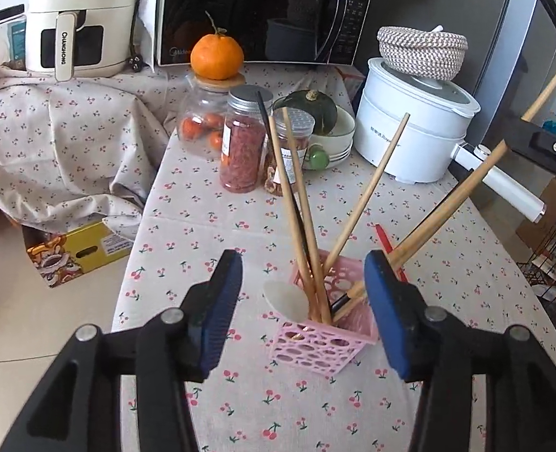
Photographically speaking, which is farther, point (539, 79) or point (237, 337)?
point (539, 79)

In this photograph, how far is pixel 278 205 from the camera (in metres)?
0.433

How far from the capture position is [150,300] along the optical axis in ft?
0.974

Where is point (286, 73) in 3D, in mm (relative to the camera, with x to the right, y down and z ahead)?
(15, -343, 618)

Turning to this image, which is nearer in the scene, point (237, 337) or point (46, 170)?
point (237, 337)

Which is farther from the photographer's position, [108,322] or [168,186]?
[108,322]

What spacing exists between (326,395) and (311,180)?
0.335 meters

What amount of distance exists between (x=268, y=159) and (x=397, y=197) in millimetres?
239

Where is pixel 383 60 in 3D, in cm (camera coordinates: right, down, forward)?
(20.3, -31.7, 49.5)

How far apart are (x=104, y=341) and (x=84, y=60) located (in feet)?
1.802

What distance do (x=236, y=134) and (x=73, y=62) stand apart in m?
0.324

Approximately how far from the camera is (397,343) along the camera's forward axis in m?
0.079

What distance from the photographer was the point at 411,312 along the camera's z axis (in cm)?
8.3

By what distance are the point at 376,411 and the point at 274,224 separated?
0.266 metres

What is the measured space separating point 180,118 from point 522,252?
4.127 ft

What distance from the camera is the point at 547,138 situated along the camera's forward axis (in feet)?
0.344

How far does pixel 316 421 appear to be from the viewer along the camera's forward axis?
0.235 meters

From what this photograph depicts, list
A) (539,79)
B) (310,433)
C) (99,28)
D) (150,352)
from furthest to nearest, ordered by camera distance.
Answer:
(539,79) → (99,28) → (310,433) → (150,352)

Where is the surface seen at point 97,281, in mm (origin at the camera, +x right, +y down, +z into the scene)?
(-426, 145, 612)

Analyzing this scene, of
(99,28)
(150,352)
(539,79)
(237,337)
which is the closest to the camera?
(150,352)

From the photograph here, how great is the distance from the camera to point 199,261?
0.343 meters

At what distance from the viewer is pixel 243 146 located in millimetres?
378

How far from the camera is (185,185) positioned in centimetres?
42.7
